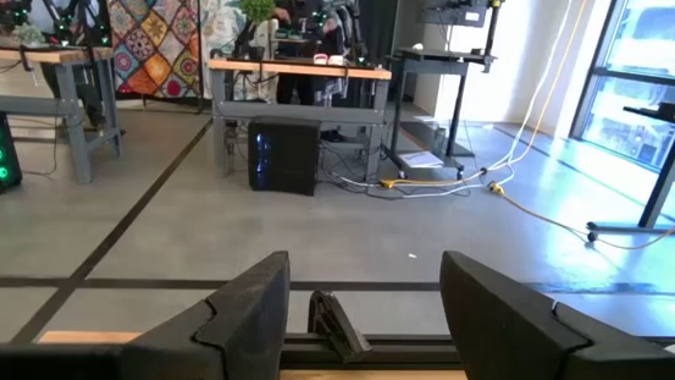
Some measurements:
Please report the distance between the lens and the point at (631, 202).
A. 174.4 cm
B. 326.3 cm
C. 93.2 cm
B
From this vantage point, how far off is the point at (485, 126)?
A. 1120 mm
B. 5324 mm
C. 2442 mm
B
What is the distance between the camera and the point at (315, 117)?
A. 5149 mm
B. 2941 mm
B
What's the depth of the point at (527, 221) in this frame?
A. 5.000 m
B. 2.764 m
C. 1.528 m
B
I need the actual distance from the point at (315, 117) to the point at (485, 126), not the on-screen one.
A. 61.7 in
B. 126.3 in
B
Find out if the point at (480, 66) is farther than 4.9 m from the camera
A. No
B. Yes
A
